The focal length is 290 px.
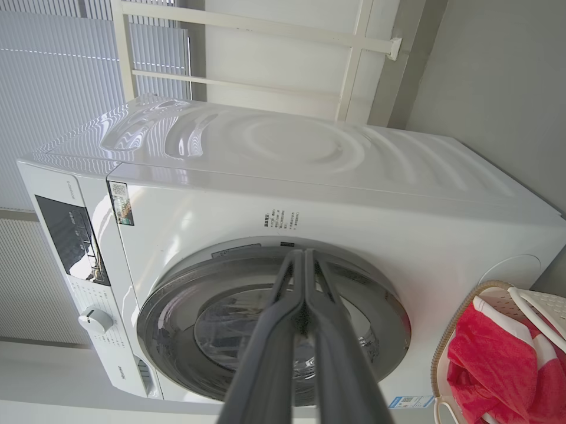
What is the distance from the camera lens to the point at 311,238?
42.8cm

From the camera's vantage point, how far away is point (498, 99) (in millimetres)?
675

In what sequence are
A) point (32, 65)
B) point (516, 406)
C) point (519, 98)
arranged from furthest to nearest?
point (32, 65) → point (519, 98) → point (516, 406)

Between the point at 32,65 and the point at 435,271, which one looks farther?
the point at 32,65

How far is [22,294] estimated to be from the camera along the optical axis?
5.577 ft

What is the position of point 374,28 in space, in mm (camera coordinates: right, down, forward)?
(379, -758, 1233)

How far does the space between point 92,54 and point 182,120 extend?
34.76 inches

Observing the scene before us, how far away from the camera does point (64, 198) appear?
0.411 m

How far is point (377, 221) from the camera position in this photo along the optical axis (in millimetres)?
412

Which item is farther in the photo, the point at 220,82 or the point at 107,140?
the point at 220,82

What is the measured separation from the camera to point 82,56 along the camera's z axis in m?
1.183

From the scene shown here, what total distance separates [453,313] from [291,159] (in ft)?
1.337

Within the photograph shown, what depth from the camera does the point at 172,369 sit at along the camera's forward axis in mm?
533

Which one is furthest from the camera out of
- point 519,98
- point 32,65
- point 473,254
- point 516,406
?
point 32,65

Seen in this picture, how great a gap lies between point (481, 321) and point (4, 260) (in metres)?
2.172

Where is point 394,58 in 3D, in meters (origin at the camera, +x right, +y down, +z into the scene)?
(0.433, -0.595, 1.149)

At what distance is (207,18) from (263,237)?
0.981 metres

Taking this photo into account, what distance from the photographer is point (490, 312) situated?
0.425 m

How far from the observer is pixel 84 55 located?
3.876ft

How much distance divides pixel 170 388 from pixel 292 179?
55.7cm

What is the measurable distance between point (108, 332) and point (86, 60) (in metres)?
1.126

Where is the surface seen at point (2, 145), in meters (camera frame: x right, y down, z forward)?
(-1.256, -0.300, 1.332)

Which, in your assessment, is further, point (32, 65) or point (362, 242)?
point (32, 65)
